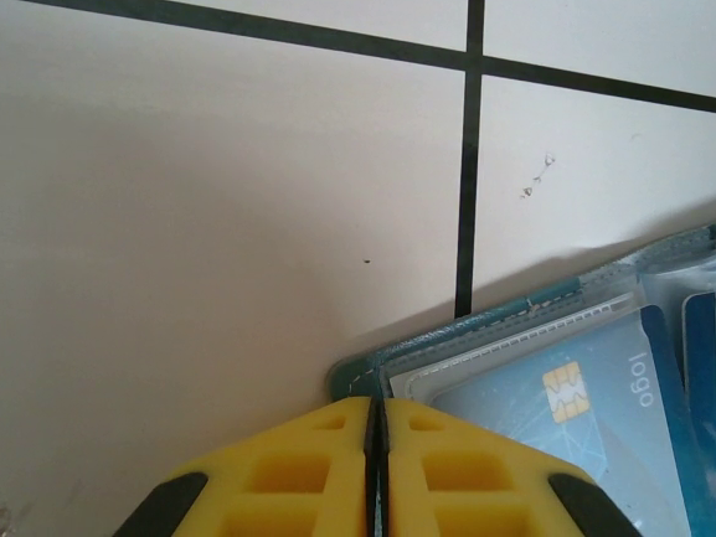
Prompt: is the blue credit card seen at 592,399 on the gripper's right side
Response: Yes

